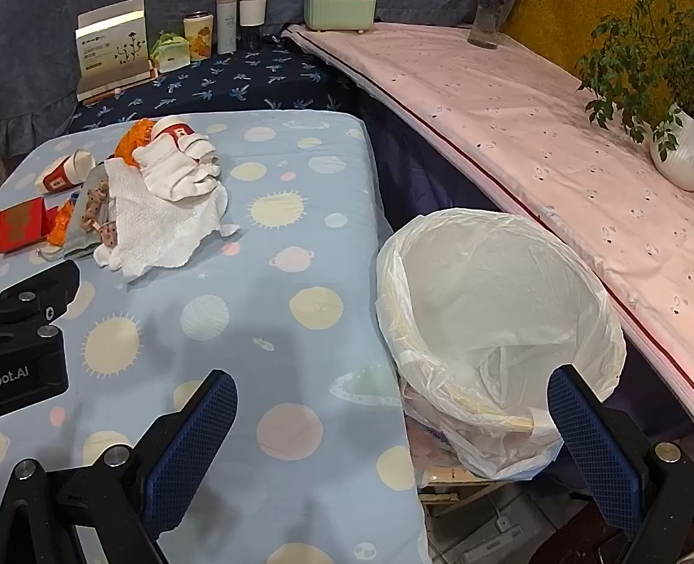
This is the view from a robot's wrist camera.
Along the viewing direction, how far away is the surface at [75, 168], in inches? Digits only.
17.0
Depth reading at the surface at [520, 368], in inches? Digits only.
18.6
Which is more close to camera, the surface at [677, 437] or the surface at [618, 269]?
surface at [618, 269]
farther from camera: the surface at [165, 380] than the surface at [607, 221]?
Nope
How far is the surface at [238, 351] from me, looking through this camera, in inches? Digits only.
12.2
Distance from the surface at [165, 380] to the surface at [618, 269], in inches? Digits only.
17.9
